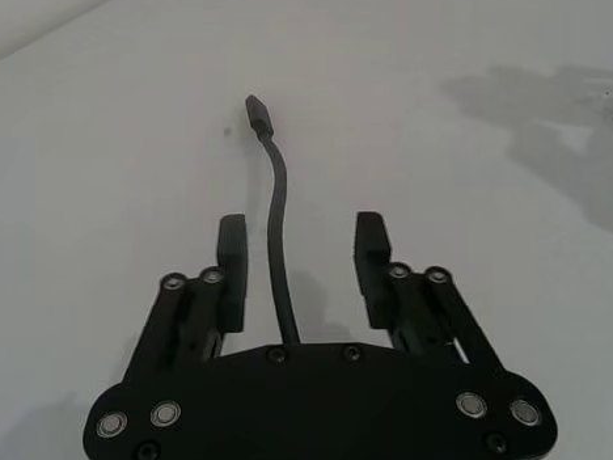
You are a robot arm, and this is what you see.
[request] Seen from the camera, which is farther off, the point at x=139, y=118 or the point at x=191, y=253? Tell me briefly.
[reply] Probably the point at x=139, y=118.
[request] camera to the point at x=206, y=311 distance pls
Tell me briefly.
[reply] Roughly 13.6 centimetres.
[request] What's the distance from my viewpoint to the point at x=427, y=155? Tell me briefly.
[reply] Roughly 28.6 centimetres from the viewpoint.
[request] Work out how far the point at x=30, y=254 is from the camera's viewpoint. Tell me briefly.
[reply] It's 29.3 centimetres away.
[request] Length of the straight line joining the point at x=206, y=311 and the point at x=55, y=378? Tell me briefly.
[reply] About 16.3 centimetres.
